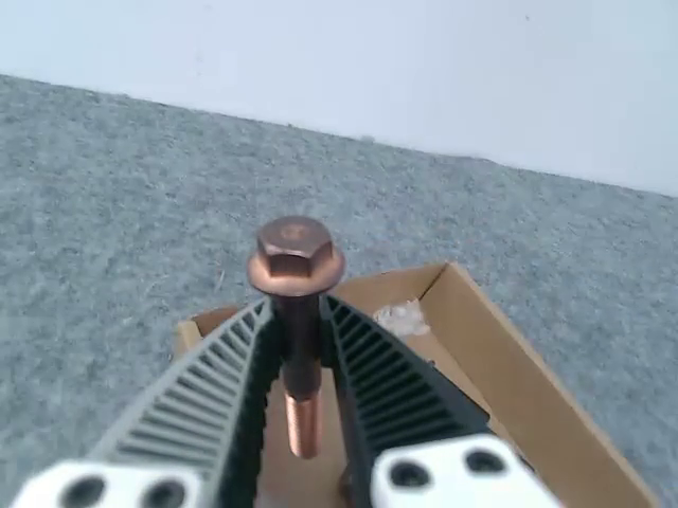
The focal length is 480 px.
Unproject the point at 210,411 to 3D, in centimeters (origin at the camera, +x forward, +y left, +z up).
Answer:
(9.1, 2.3, -3.0)

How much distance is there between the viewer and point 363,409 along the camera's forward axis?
0.292 feet

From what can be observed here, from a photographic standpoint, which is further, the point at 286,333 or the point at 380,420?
the point at 286,333

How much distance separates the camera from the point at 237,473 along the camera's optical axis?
0.086m

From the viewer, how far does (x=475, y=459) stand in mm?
76

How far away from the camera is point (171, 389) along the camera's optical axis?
3.71 inches

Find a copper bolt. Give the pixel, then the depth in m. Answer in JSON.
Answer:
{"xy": [298, 319], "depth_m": 0.113}

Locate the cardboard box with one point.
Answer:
(509, 370)

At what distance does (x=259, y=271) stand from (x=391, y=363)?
35mm

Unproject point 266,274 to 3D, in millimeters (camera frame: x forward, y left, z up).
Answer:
(107, 14, -5)

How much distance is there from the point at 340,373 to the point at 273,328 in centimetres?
2.4

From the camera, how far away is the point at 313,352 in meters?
0.123

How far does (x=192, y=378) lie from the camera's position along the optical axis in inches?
3.81

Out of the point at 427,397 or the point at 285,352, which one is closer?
the point at 427,397

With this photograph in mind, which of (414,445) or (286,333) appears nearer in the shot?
(414,445)

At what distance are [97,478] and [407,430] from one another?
0.049m

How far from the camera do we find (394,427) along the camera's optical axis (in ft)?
0.275

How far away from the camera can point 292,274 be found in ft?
0.343
